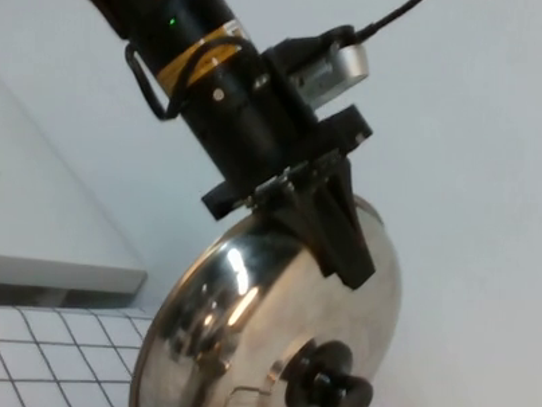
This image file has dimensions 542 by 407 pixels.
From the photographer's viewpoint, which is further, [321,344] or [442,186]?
[442,186]

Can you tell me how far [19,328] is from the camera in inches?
27.78

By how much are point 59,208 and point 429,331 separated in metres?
0.448

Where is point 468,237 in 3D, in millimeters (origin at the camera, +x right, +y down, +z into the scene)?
(158, 27, 646)

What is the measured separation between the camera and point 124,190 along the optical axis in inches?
37.69

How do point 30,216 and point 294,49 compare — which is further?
point 30,216

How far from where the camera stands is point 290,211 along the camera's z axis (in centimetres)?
42.4

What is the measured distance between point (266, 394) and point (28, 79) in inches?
29.30

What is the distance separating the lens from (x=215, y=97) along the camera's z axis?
16.32 inches

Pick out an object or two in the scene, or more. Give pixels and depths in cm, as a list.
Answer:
- lid [250, 333]: 42.8 cm

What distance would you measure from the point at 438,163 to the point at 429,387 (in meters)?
0.184

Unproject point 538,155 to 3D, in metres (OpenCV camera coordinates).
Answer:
(0.202, -0.036, 0.615)

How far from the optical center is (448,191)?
2.179 ft

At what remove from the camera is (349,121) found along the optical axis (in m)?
0.413

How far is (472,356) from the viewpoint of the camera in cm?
63.3

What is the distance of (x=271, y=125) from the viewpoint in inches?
16.45

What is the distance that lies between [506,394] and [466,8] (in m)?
0.309

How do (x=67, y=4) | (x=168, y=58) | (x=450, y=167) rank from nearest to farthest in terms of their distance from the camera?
(x=168, y=58) → (x=450, y=167) → (x=67, y=4)
